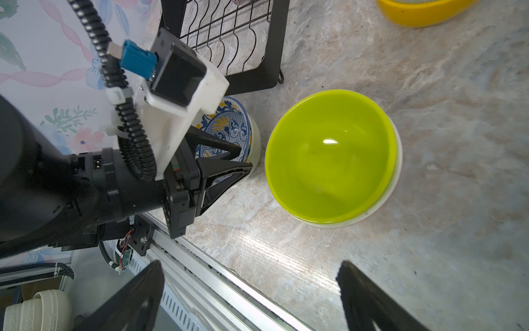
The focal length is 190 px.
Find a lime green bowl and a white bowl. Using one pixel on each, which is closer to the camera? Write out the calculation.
Lime green bowl: at (329, 157), depth ≈ 20.7 cm
White bowl: at (397, 171), depth ≈ 13.9 cm
Compare the depths: 13.9 < 20.7
Answer: white bowl
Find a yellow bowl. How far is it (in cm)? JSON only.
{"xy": [415, 14], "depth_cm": 17.9}
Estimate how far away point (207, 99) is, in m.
0.13
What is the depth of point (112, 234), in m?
0.43
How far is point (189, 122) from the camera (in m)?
0.13
